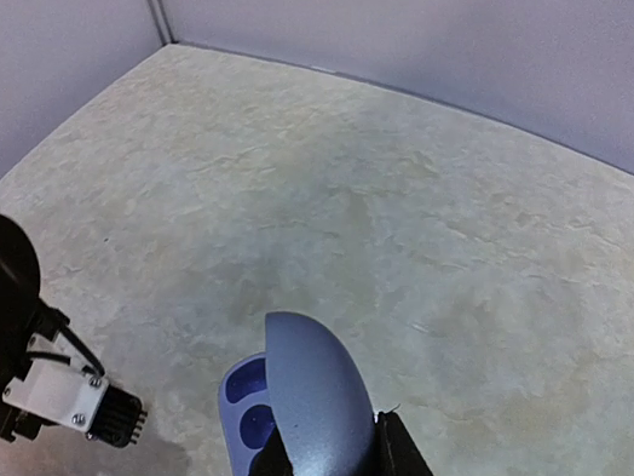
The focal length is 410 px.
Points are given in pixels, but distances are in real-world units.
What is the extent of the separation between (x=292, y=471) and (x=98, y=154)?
59.1cm

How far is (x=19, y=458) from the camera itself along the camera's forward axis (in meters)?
0.288

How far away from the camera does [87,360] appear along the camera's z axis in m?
0.231

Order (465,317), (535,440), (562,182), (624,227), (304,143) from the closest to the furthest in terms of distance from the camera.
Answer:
(535,440) < (465,317) < (624,227) < (562,182) < (304,143)

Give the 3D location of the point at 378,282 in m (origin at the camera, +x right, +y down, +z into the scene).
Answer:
(0.055, 0.041, 0.369)

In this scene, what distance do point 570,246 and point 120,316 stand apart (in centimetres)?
45.6

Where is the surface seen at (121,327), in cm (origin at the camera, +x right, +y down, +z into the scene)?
(-19.1, 8.9, 36.9)

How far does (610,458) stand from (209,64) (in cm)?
75.9

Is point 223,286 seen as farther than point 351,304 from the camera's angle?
Yes

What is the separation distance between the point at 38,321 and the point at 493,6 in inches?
20.82

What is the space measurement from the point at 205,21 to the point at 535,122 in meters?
0.600

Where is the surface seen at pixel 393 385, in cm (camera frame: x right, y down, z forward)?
(6.0, 11.8, 31.1)

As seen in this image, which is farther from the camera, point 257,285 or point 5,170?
point 5,170

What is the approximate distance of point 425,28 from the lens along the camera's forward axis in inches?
18.28

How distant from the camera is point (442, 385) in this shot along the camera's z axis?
30.5 centimetres

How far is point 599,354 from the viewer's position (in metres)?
0.293

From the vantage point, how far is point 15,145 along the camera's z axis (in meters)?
0.593

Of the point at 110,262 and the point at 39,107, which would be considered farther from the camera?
the point at 39,107

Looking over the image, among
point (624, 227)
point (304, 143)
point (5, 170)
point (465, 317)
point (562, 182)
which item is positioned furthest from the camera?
point (5, 170)

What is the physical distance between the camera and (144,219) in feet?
1.478

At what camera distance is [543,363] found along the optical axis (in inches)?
11.79

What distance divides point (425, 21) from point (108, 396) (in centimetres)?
51.1

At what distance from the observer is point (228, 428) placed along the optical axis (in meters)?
0.111
